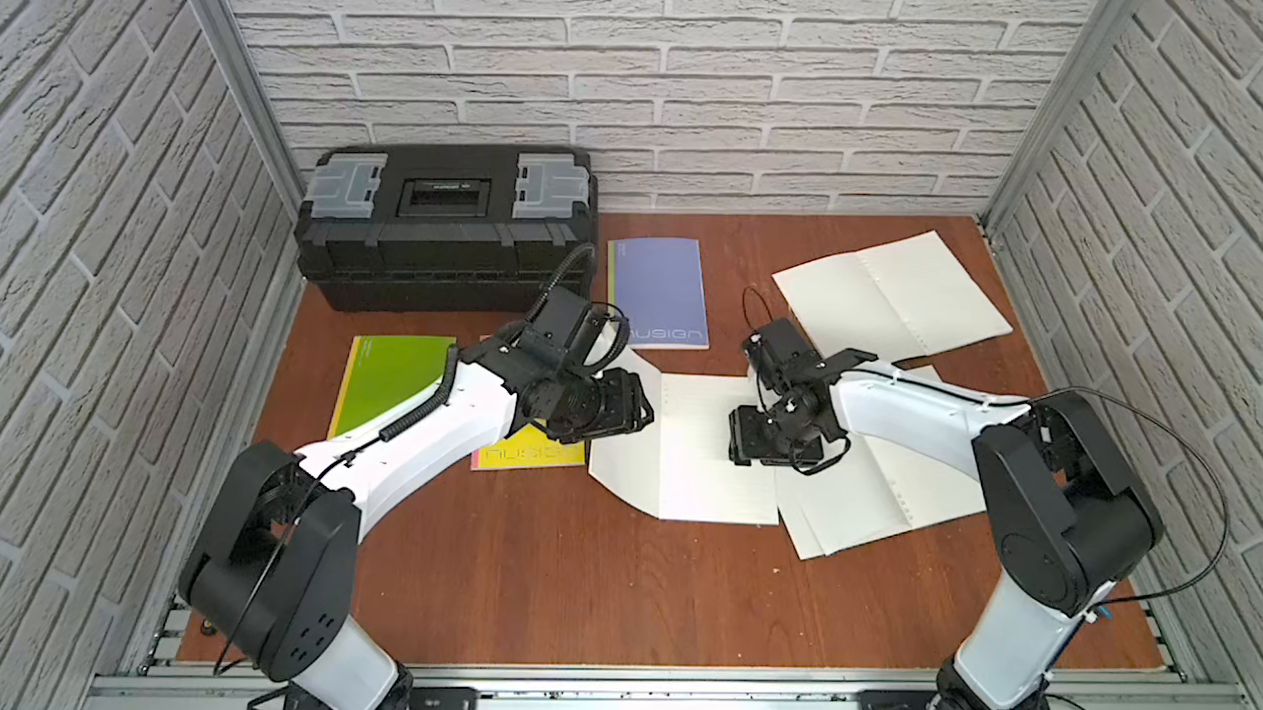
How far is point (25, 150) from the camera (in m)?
0.67
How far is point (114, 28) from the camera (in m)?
0.79
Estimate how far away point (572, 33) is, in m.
1.02
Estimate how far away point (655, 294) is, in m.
1.12
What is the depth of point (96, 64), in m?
0.76
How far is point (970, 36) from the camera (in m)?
1.02
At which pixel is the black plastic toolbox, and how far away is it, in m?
(391, 227), 0.972 m
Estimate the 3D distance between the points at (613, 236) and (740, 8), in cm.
40.2
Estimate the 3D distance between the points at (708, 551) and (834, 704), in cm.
20.4
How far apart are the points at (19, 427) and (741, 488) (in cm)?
76.6
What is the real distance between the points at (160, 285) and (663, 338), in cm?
65.6
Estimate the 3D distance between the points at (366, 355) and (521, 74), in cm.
46.7
